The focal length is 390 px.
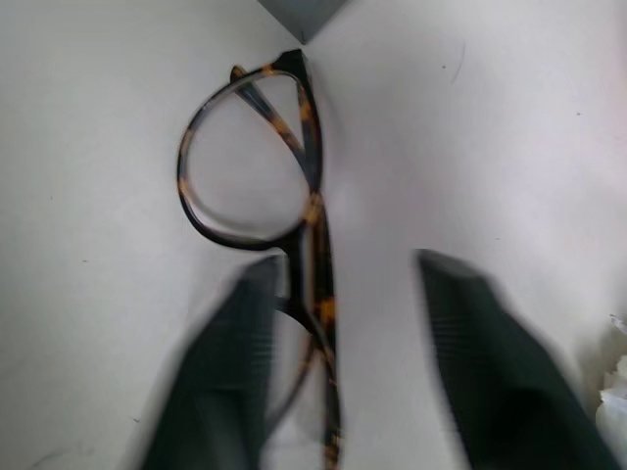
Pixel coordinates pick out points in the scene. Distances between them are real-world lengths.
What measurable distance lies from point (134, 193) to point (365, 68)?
9.3 cm

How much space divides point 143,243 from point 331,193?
6.4 cm

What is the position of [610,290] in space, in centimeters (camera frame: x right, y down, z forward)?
(12.4, 2.3, 15.8)

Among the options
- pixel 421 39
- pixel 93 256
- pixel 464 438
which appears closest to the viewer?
pixel 464 438

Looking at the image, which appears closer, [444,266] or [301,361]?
[444,266]

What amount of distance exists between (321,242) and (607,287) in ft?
0.404

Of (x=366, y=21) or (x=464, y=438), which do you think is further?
(x=366, y=21)

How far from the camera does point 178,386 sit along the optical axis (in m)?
0.063

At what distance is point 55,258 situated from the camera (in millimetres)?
117

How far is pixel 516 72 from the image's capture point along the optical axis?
0.159 meters

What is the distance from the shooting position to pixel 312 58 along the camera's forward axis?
0.139 meters

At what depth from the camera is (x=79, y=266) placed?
0.118 meters

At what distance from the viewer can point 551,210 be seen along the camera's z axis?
0.511 feet

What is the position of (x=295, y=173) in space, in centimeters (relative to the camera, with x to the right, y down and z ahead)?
(-0.5, -2.1, 13.3)

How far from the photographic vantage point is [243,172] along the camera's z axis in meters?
0.130

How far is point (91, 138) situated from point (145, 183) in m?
0.022

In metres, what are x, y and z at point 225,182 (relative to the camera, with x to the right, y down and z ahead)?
(-0.028, -0.017, 0.129)

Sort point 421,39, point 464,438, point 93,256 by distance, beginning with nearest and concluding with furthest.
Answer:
1. point 464,438
2. point 93,256
3. point 421,39

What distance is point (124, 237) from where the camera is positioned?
0.398 feet

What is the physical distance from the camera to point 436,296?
3.36 inches

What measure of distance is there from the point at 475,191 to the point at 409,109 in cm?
4.0

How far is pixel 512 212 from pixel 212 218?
0.114 meters

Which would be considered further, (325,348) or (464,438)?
(325,348)
